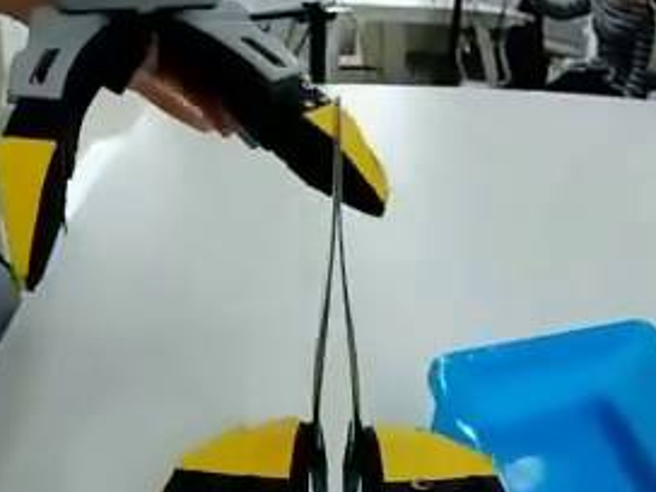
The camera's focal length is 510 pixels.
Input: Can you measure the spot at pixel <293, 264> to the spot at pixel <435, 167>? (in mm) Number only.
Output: 219
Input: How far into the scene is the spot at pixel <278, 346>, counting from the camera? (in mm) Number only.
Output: 284
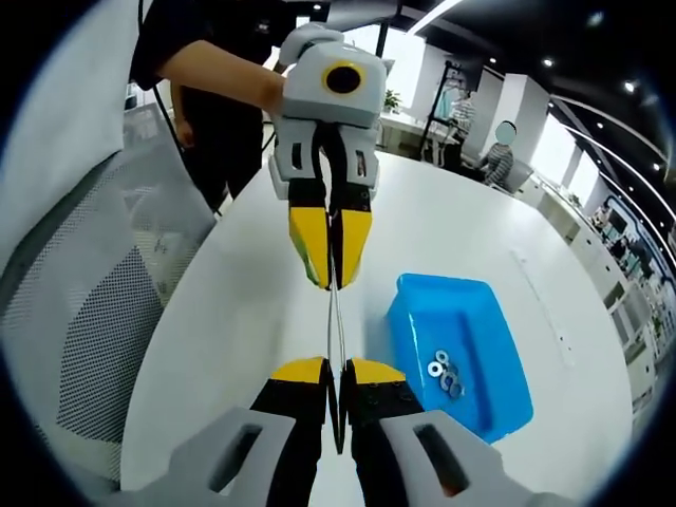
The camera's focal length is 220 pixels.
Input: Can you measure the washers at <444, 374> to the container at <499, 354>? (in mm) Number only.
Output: 65
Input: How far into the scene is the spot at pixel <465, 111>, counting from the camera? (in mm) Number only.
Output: 1480
